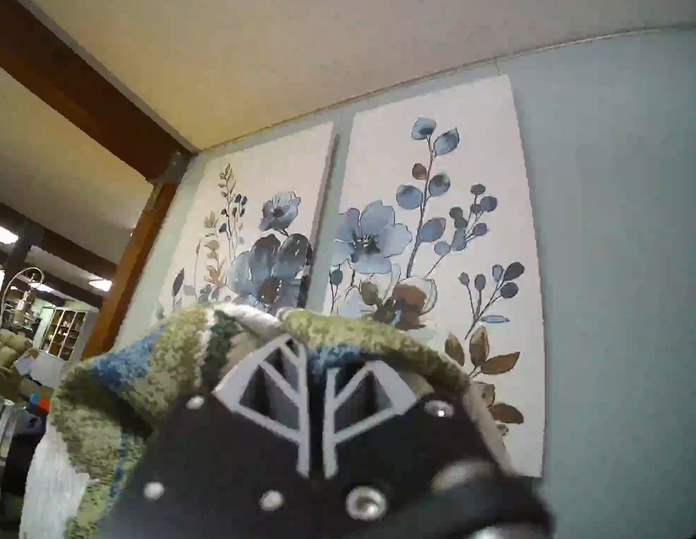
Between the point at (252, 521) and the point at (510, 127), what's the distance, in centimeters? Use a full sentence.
The actual distance between the point at (252, 521) and the point at (510, 127) is close to 123.1cm.
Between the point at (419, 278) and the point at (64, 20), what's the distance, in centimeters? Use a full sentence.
The actual distance between the point at (419, 278) and the point at (64, 20) is close to 197.9cm.
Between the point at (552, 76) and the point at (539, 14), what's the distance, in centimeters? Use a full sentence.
The actual distance between the point at (552, 76) and the point at (539, 14) is close to 24.5cm.
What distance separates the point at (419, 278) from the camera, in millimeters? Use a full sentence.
The camera sees the point at (419, 278) at a depth of 998mm.
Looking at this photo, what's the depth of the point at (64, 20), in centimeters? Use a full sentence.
Along the camera's viewing axis, the point at (64, 20) is 119.4cm out.
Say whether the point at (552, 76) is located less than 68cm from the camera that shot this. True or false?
false
